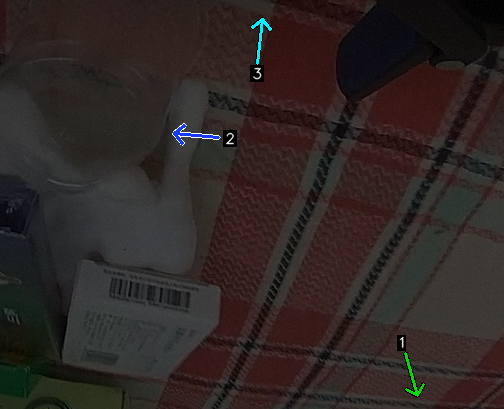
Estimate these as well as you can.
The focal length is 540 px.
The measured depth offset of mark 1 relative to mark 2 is 6in.
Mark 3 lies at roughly 7in from the camera.
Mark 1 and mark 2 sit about 11in from each other.
